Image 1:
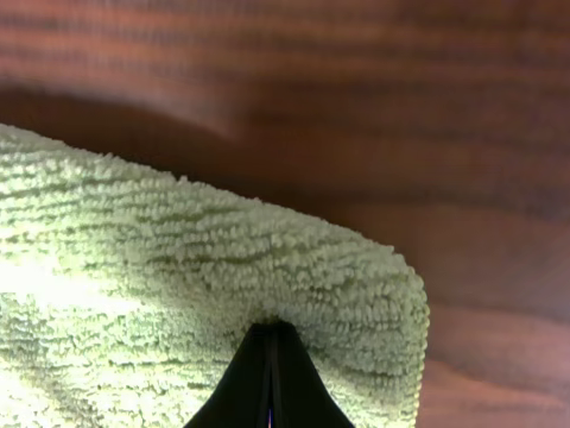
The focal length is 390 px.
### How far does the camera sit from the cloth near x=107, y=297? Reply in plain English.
The cloth near x=107, y=297 sits about 92 millimetres away.

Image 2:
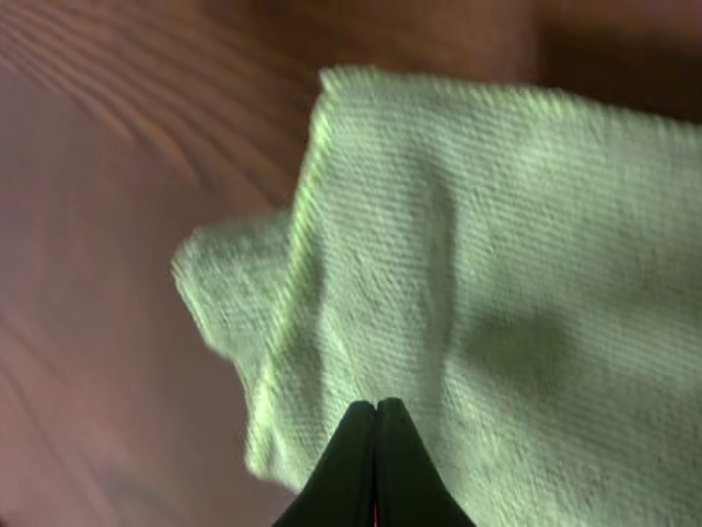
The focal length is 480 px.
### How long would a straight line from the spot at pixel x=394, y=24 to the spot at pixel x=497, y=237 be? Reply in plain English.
88 millimetres

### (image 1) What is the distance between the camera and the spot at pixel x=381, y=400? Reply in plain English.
Looks like 98 millimetres.

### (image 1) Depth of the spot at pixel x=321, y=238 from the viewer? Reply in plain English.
Roughly 86 millimetres.

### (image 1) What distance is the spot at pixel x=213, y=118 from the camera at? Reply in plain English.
Looks like 85 millimetres.

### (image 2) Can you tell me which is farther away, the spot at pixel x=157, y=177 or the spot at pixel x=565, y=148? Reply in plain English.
Looks like the spot at pixel x=157, y=177.

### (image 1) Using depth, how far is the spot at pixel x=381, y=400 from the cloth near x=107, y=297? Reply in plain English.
Around 73 millimetres.

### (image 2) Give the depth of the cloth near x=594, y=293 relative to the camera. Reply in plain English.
129 millimetres from the camera.

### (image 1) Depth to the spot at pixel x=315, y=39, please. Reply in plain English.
Somewhere near 81 millimetres.

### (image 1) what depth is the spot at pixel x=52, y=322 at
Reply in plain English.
About 94 millimetres.

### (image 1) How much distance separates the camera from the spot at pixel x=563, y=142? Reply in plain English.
Roughly 88 millimetres from the viewpoint.

